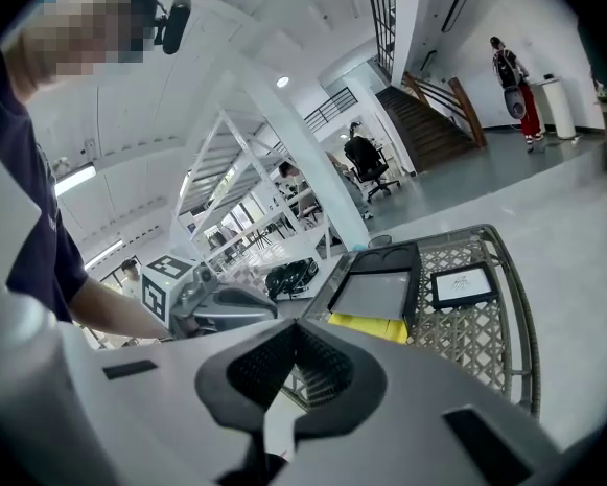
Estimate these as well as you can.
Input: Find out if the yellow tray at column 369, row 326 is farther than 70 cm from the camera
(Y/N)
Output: N.
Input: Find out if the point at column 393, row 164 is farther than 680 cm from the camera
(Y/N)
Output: N.
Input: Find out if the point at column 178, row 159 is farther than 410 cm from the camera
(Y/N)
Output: N.
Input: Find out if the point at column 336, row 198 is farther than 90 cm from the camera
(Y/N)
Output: Y.
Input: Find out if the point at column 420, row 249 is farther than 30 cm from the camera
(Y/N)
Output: Y.
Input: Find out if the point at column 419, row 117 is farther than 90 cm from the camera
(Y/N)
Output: Y.
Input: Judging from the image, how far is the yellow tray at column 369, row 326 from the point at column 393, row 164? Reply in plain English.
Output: Estimated: 374.7 cm.
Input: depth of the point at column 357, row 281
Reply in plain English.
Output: About 45.3 cm from the camera.
